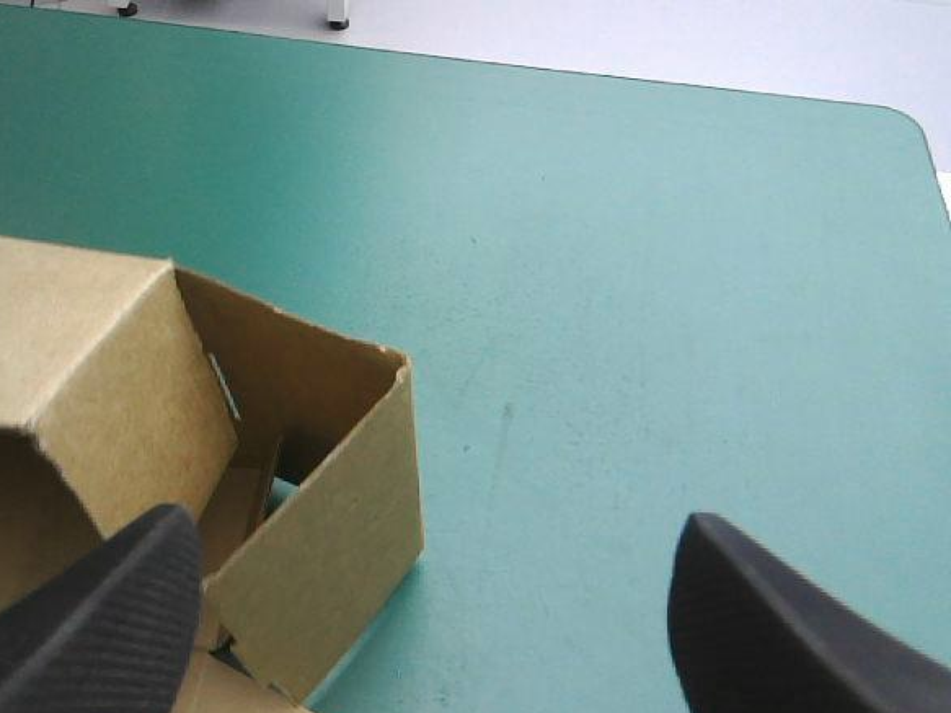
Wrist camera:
> is the box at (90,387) more right than the gripper fingers
Return a boolean.
False
> what's the forward distance to the box from the fingertips along the gripper's axis
Answer in centimeters. Reply in plain English.
For the fingertips to be even with the box, the arm must advance 17.9 cm.
